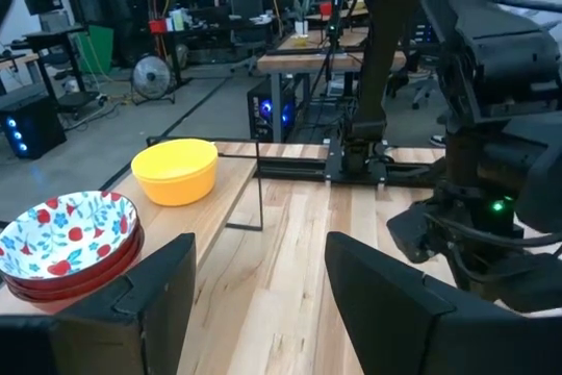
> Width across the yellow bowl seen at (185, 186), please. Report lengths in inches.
4.0 inches.
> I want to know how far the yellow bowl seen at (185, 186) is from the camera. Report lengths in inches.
17.0 inches.
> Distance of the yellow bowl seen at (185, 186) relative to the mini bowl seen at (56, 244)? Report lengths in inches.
6.4 inches.
